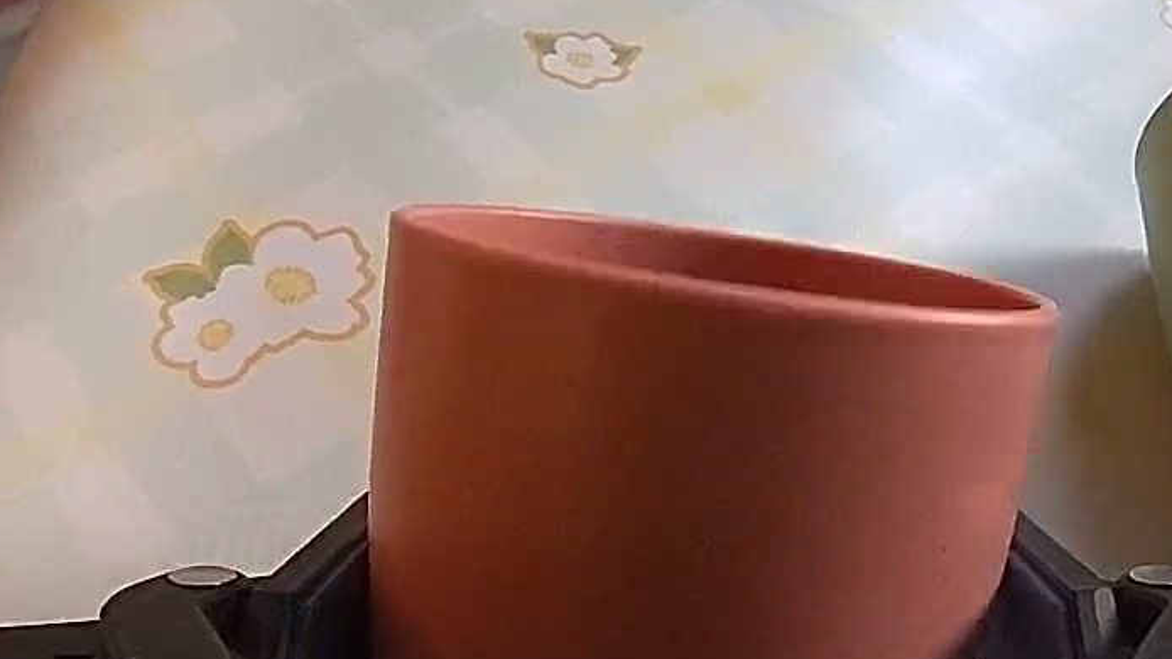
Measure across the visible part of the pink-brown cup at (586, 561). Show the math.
Real size ~ 5.6 cm
Endpoints: (369, 541), (989, 600)
Apparent size = sqrt((989 - 369)**2 + (600 - 541)**2) = 623 px
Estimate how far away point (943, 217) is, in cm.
26.9
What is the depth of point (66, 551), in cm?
18.6
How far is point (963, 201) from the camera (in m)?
0.27
